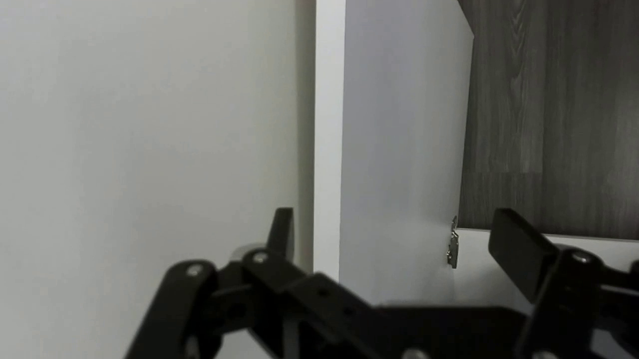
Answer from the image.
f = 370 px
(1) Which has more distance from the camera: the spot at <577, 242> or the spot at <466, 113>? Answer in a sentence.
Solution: The more distant is the spot at <466, 113>.
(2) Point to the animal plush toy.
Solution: I'd need a view that shows the animal plush toy, and this one doesn't.
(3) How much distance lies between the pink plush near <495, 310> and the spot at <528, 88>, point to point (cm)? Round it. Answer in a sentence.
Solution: I can't see the pink plush here.
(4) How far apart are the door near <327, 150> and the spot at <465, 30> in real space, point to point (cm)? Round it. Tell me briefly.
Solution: Roughly 69 cm in a straight line.
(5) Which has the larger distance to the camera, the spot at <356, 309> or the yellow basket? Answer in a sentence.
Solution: The camera can't see the yellow basket from here.
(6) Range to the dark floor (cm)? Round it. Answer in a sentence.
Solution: The depth is 94 cm.
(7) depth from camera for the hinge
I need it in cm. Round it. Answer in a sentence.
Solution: It's about 86 cm away.
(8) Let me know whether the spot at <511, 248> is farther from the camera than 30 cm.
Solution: No.
